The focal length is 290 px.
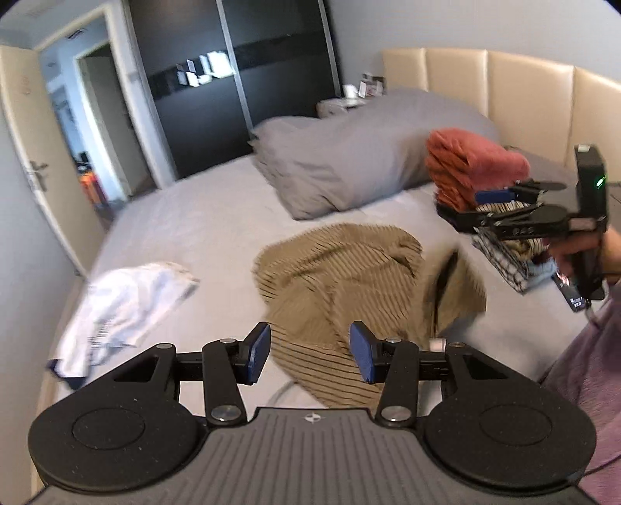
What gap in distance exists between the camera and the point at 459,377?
0.071m

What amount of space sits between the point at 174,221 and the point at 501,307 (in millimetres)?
1218

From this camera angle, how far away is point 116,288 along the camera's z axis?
65.3cm

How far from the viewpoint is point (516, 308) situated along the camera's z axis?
530 mm

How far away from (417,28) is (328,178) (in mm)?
1321

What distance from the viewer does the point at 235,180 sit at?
136.1 cm

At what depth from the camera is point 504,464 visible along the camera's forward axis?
1.46 inches

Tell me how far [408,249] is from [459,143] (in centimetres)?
34.4

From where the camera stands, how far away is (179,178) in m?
2.321

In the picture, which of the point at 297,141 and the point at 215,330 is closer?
the point at 215,330

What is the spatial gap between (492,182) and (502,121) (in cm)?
72.8

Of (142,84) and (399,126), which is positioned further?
(142,84)

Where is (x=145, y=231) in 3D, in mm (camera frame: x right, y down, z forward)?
(-785, -124, 1125)

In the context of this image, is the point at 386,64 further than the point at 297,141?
Yes

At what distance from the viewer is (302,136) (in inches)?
48.12

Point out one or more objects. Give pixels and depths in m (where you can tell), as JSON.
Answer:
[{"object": "loose garment", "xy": [128, 299], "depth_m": 0.652}, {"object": "wardrobe", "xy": [232, 78], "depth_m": 2.050}, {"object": "bed", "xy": [186, 217], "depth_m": 1.140}, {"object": "open door", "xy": [35, 166]}, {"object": "headboard", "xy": [523, 93], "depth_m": 0.857}, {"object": "pillow", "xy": [349, 163], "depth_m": 0.968}]

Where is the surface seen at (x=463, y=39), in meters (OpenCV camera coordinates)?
(0.754, -1.158, 1.056)

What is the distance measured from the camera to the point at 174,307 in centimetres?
71.1
